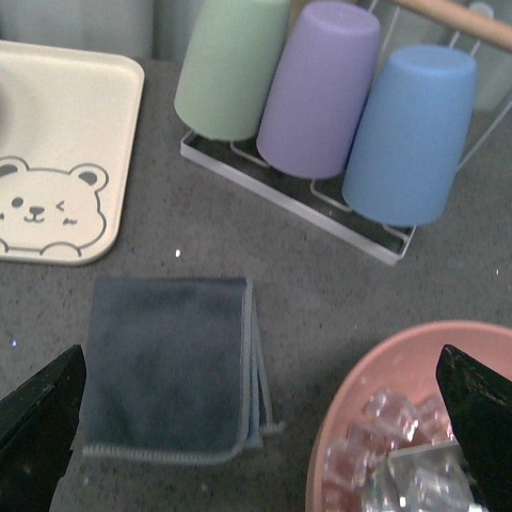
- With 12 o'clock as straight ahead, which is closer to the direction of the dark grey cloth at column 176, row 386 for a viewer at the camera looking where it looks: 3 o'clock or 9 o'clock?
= 9 o'clock
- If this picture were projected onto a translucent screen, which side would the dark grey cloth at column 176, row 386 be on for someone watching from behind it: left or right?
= right
